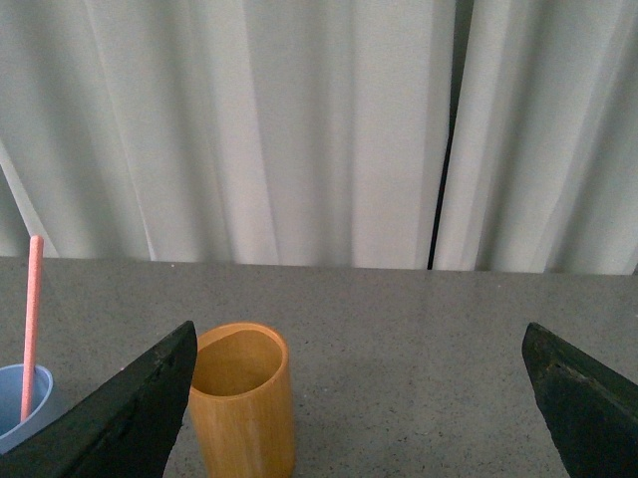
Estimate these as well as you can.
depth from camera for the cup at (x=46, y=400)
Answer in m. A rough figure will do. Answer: ~0.30 m
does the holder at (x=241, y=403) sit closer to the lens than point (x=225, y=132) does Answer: Yes
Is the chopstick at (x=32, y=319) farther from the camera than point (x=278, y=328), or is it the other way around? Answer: Point (x=278, y=328)
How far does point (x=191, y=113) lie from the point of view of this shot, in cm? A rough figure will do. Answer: ~56 cm
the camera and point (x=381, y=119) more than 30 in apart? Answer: No
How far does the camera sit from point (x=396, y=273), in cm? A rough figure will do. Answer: ~63 cm
